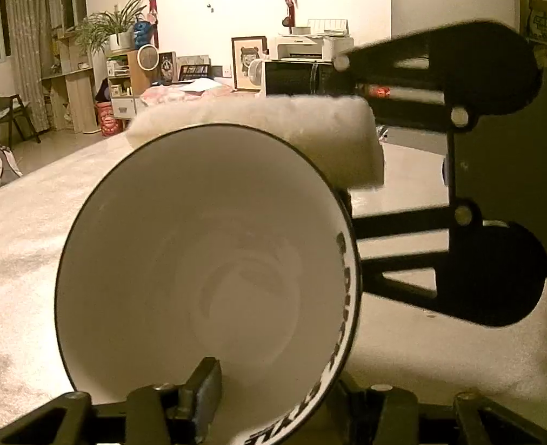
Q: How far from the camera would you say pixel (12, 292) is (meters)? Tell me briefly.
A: Estimated at 0.31 m.
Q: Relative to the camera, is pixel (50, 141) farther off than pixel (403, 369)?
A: yes
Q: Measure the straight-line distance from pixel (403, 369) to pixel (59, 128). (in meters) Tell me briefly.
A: I get 4.78 m.
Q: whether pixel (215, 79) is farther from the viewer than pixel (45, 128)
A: no
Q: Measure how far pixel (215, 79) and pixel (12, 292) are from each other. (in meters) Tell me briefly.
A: About 3.07 m, straight-line.
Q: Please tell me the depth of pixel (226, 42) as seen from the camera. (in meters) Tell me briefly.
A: 3.00 m or so.
